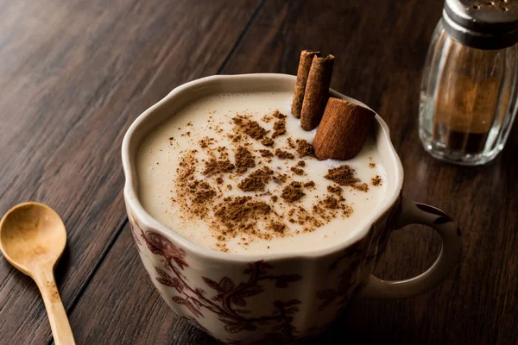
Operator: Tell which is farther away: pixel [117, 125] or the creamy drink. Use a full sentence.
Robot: Of pixel [117, 125] and the creamy drink, the more remote from the camera is pixel [117, 125].
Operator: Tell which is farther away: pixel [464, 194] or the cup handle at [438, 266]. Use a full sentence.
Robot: As for pixel [464, 194] and the cup handle at [438, 266], the farther away is pixel [464, 194].
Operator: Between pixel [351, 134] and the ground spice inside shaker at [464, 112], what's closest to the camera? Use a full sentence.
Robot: For pixel [351, 134] versus the ground spice inside shaker at [464, 112], closer to the camera is pixel [351, 134].
